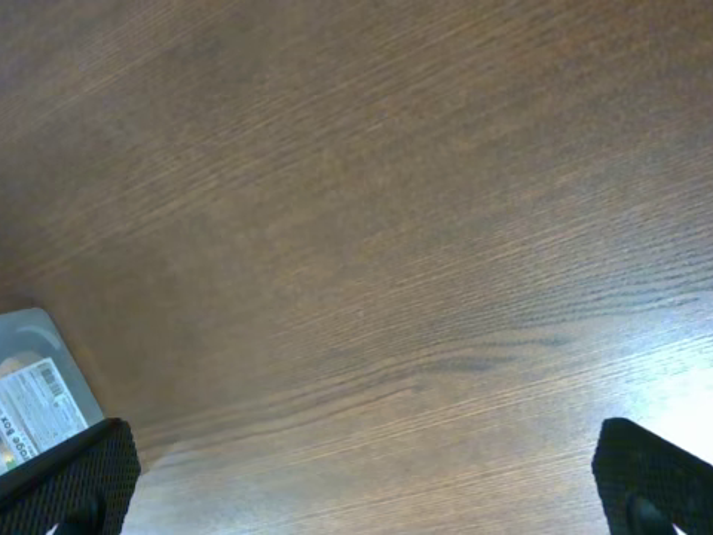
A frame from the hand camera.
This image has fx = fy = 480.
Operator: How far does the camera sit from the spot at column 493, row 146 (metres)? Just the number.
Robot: 0.289
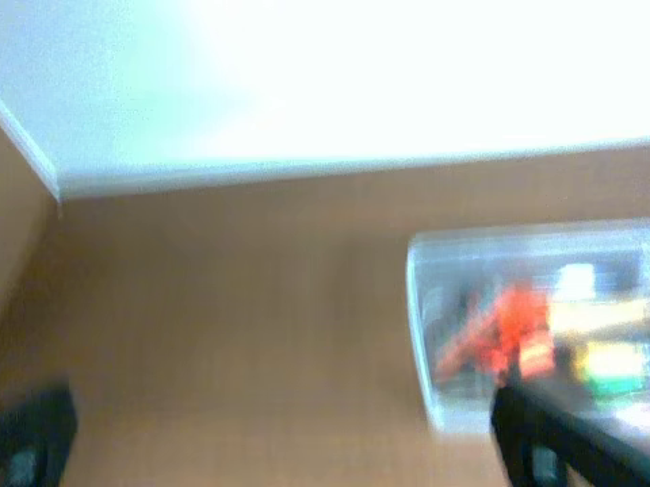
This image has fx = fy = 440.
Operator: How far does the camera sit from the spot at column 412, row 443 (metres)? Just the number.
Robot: 0.462
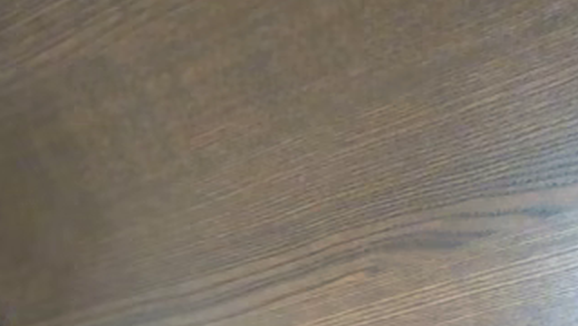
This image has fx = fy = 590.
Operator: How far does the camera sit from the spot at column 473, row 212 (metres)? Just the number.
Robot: 0.302
